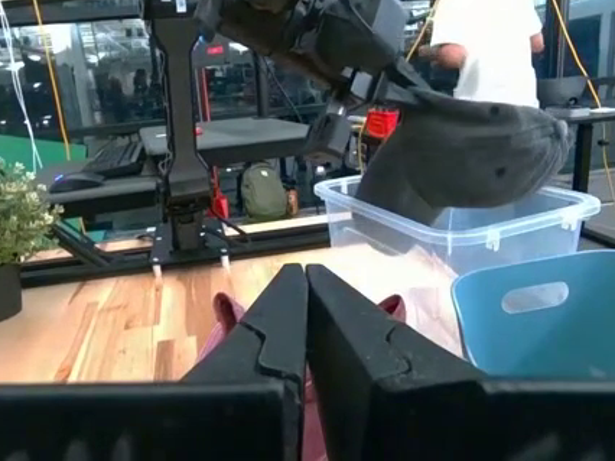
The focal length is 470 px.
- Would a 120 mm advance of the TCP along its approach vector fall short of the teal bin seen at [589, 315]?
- Yep
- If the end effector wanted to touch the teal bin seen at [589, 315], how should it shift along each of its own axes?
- 25.6 cm right, then 16.7 cm down, then 22.9 cm forward
